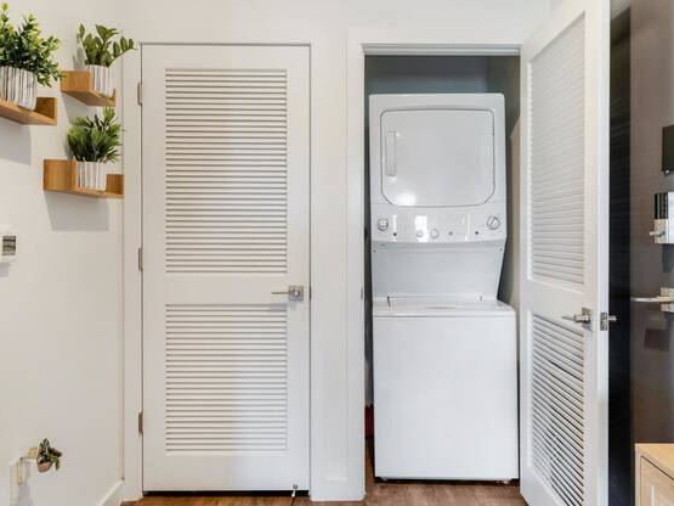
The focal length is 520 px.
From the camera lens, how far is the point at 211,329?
235cm

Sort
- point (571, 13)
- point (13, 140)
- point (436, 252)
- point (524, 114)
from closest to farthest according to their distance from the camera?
1. point (13, 140)
2. point (571, 13)
3. point (524, 114)
4. point (436, 252)

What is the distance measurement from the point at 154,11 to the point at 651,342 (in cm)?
236

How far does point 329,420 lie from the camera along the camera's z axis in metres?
2.36

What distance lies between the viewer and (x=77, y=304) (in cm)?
190

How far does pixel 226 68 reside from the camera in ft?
7.63

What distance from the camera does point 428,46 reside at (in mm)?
2356

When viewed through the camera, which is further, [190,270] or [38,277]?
[190,270]

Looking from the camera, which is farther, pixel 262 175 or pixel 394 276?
pixel 394 276

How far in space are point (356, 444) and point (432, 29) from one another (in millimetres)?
1894

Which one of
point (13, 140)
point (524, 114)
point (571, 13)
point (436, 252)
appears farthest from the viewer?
point (436, 252)

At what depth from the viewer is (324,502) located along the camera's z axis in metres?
2.33

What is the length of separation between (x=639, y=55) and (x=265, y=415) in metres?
2.04

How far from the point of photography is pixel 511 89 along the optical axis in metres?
2.89

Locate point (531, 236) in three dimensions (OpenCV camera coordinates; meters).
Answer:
(0.83, -0.07, 2.23)

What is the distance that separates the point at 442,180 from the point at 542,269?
0.75 metres

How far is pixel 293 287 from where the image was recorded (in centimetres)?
235

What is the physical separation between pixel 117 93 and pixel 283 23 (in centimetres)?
80

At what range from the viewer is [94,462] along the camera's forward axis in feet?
6.77

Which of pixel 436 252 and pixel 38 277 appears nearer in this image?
pixel 38 277

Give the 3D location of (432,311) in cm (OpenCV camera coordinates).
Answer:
(46, 28, 248)

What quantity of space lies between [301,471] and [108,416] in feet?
2.90

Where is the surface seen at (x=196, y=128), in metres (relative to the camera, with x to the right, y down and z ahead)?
(-0.64, -0.56, 2.34)
